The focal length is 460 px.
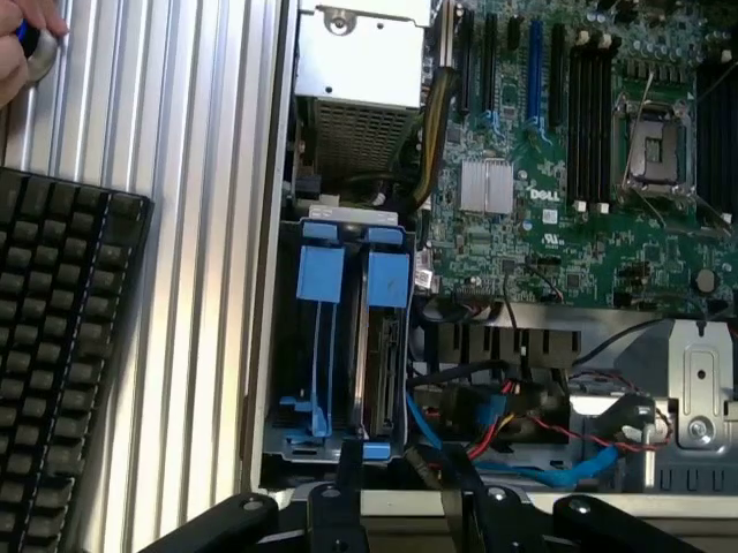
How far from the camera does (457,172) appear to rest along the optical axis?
1.218 feet

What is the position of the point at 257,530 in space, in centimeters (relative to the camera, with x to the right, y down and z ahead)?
(-2.4, 5.3, 9.7)

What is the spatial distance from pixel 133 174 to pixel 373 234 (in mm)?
249

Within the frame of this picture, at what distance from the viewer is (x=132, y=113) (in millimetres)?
368

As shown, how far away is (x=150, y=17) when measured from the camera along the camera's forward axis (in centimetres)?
37.5

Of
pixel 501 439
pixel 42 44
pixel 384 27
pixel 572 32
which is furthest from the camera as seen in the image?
pixel 572 32

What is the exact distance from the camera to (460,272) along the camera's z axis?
366 millimetres

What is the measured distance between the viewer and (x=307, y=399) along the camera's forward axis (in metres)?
0.247

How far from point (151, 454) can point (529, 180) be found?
0.379 m

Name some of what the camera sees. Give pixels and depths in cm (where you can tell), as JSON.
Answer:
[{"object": "disk", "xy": [381, 362], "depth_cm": 22.4}, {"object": "black keyboard", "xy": [58, 369], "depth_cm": 31.9}, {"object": "loose blue cable", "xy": [562, 476]}]

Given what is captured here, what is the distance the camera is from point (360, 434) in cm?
22.4

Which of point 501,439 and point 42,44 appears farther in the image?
point 42,44

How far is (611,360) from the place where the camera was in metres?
0.372

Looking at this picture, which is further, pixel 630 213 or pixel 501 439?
pixel 630 213

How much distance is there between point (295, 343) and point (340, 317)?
28mm

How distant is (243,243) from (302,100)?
0.177 meters

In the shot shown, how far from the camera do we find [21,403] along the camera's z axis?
12.33 inches

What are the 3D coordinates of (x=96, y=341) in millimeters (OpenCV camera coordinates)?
(-196, 43, 324)
